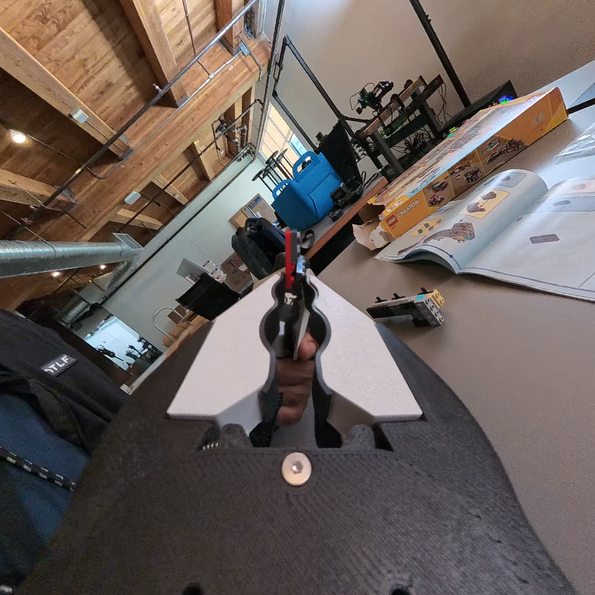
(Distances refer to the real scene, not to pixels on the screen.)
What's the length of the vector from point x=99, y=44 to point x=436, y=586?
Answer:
Approx. 4.39 m
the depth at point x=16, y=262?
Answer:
Approx. 2.77 m
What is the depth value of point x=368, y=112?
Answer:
Approx. 3.02 m
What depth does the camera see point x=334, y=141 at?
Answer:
Approx. 1.38 m
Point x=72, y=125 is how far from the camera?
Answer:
Approx. 3.12 m
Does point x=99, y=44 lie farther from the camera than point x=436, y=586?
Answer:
Yes
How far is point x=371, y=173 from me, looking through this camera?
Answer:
Approx. 4.08 m
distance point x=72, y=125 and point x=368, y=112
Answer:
Approx. 3.68 m
